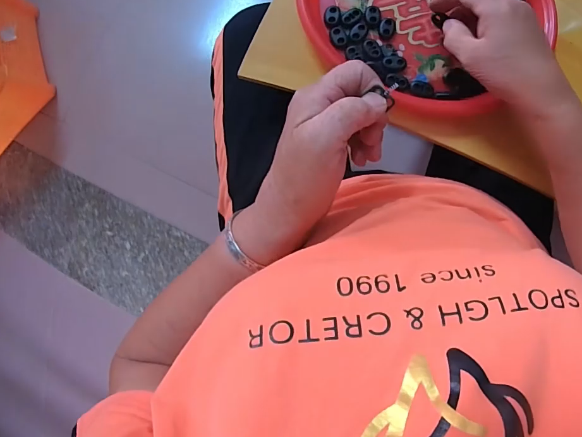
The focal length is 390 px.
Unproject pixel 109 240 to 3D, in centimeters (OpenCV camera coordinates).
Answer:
(-48.2, 3.4, 94.6)

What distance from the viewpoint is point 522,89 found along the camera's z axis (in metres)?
0.232

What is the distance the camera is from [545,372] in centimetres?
13.3

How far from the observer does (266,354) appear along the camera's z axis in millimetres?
169

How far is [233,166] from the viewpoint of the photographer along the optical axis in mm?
433

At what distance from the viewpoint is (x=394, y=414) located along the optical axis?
0.141m

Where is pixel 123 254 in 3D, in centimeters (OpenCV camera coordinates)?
(-43.8, 7.1, 93.8)

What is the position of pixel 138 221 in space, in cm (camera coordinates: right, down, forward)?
(-38.4, -0.7, 92.0)

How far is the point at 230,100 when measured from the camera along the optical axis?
0.430m

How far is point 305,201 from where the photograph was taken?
24.0 centimetres

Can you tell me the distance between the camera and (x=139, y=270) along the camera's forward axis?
0.939m

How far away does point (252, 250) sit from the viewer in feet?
0.858
